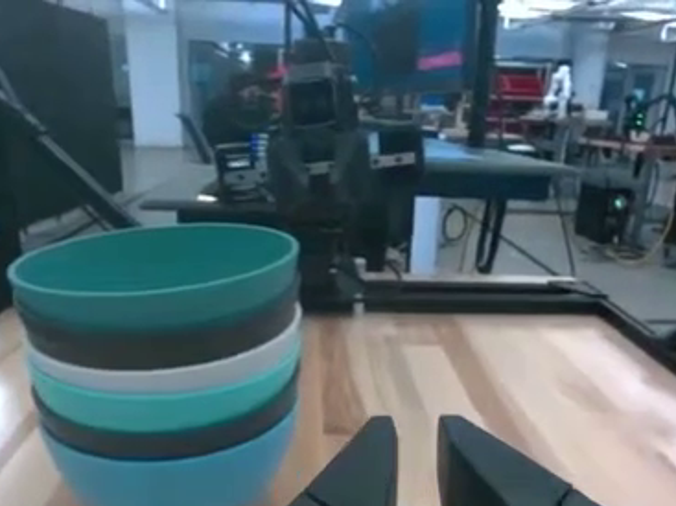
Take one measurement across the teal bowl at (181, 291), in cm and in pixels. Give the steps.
Real span ≈ 13.1 cm
Edges: (14, 290), (295, 267)
Span in the image = √((295 − 14)² + (290 − 267)²) = 282 px
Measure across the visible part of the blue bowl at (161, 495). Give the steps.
Real span ≈ 11.1 cm
Edges: (68, 485), (279, 465)
Span in the image = √((279 − 68)² + (485 − 465)²) = 212 px
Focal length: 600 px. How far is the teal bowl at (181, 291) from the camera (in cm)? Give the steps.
Distance from the camera = focal length × real span ÷ span in the image = 600 × 13.1 ÷ 282 = 27.9 cm
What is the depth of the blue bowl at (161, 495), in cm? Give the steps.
Distance from the camera = focal length × real span ÷ span in the image = 600 × 11.1 ÷ 212 = 31.4 cm
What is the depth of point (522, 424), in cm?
49.7
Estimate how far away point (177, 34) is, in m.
4.39
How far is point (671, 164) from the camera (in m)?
5.20
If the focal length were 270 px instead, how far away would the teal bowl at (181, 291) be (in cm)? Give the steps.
Distance from the camera = focal length × real span ÷ span in the image = 270 × 13.1 ÷ 282 = 12.5 cm
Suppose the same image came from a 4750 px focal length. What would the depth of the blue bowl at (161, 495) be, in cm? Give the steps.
Distance from the camera = focal length × real span ÷ span in the image = 4750 × 11.1 ÷ 212 = 248.7 cm
